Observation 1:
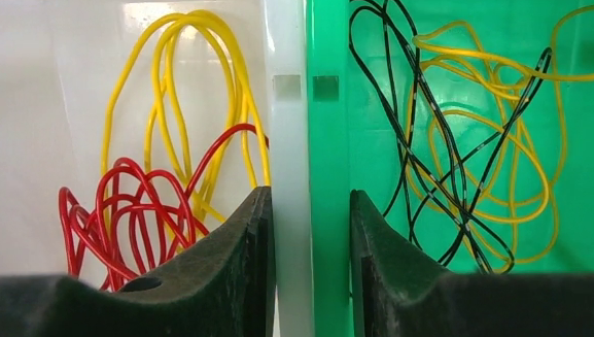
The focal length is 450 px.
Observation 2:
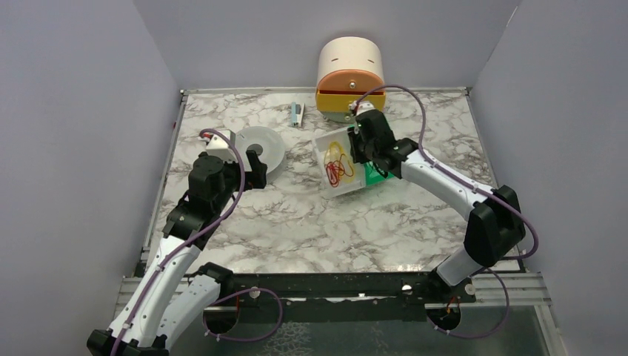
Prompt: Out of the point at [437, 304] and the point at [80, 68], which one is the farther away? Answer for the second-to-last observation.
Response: the point at [80, 68]

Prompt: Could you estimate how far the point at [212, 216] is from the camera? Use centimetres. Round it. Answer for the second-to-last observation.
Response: 20 cm

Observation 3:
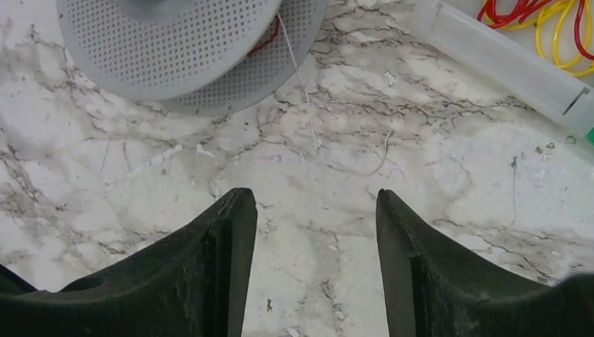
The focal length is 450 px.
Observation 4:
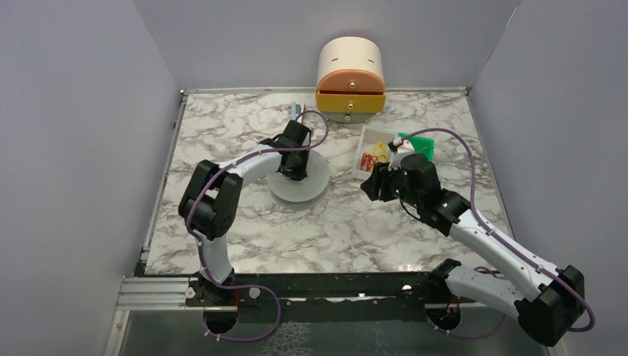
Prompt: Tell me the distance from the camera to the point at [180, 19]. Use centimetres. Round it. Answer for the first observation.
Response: 18 cm

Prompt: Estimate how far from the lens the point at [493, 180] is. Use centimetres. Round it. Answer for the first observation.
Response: 20 cm

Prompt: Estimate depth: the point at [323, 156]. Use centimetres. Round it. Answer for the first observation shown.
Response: 12 cm

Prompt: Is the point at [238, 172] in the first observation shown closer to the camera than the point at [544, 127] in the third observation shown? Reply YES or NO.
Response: YES

